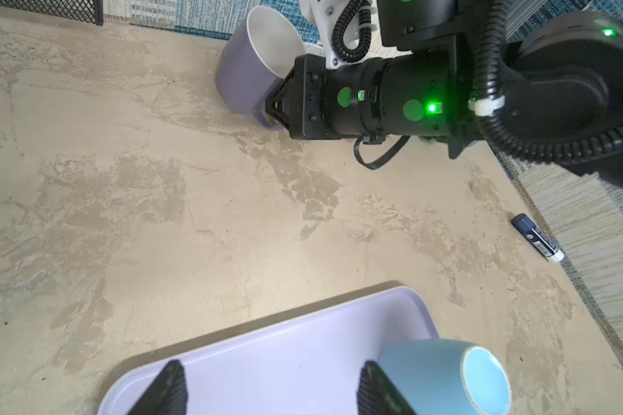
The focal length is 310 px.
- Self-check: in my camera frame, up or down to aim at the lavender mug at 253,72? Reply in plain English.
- The answer is up.
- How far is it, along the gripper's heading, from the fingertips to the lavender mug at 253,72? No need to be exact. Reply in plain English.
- Looks like 299 mm.
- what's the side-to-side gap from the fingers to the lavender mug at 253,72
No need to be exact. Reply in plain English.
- Looks like 19 mm to the left.
